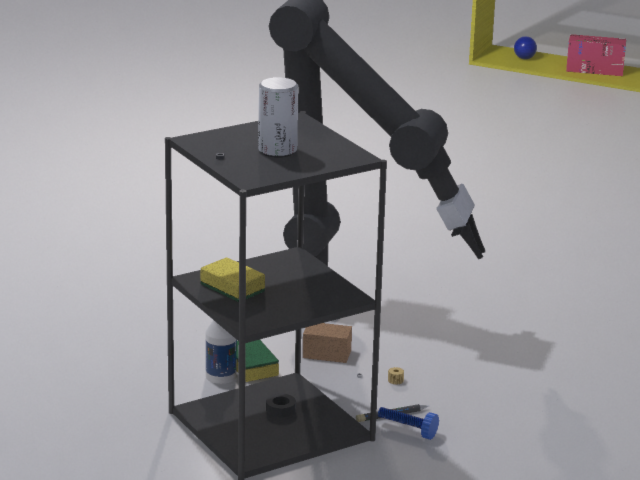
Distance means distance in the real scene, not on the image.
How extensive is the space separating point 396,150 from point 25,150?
4.518ft

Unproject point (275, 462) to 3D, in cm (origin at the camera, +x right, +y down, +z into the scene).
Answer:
(-7.8, 39.1, 314.1)

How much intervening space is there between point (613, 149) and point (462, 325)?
3.608ft

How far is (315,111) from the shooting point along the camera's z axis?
352.4 centimetres

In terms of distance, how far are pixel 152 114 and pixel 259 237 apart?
827 millimetres

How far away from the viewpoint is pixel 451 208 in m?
3.467

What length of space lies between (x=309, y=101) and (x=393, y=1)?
2.261m

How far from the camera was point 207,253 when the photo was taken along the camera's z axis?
155.56 inches

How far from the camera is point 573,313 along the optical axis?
3.725m

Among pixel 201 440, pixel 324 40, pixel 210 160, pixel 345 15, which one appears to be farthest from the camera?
pixel 345 15

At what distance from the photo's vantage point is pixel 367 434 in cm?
323.5

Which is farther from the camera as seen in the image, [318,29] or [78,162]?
[78,162]

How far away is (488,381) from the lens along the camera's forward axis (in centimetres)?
345.2

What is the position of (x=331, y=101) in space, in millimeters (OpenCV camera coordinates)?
(31, -376, 4852)

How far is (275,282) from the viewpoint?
10.463 feet

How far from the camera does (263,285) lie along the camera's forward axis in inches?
123.87

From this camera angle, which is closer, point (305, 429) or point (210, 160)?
point (210, 160)
